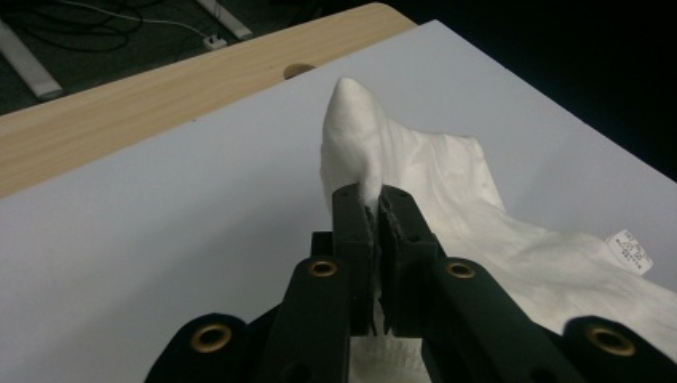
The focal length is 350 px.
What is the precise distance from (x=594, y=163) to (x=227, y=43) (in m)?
1.397

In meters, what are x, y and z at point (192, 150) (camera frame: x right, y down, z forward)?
(-0.117, -0.033, 0.276)

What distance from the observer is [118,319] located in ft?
0.653

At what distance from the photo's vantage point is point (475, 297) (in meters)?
0.063

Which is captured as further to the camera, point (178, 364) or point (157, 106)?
point (157, 106)

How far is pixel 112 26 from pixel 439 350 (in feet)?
5.489

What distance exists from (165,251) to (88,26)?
4.907 feet

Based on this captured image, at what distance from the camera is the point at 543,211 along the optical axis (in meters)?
0.332

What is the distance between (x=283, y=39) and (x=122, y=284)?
335mm

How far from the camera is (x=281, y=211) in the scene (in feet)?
0.868

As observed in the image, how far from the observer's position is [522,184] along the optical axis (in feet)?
1.140

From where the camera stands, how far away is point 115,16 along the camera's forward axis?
1352 millimetres

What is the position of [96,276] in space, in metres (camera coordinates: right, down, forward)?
(-0.147, 0.052, 0.209)

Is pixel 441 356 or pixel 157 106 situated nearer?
pixel 441 356

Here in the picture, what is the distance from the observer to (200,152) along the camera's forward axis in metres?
0.278

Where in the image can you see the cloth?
[358,144]

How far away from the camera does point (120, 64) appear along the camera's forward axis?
48.14 inches

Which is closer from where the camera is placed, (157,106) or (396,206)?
(396,206)
